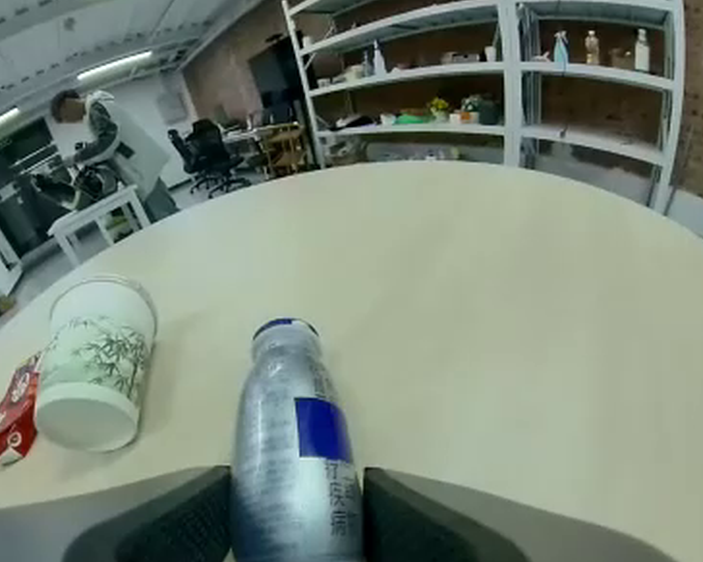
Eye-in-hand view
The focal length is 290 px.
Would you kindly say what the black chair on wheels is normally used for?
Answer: It is normally used for sitting on, such as at a desk.
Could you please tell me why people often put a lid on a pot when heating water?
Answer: A lid keeps the heat in, so the water boils sooner.
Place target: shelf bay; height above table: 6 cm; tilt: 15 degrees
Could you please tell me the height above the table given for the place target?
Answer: 6 cm
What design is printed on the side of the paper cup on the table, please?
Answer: Green bamboo plants
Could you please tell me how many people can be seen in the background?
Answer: There is one person in the background.
How much distance separates the camera from the spot near 99,362? A rough figure will do. Say it as you would aloud.
Answer: Eleven centimetres
